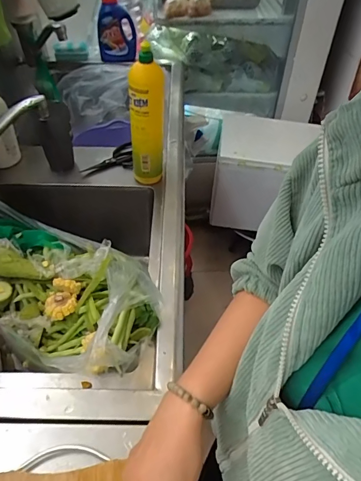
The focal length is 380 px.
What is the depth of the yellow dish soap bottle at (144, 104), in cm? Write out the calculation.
Edges: (145, 40), (145, 185)
Physical size ≈ 29.8 cm
Size in the image = 185 - 40 = 145 px
Distance = focal length × physical size / size in the image = 380 × 29.8 / 145 = 78.1 cm
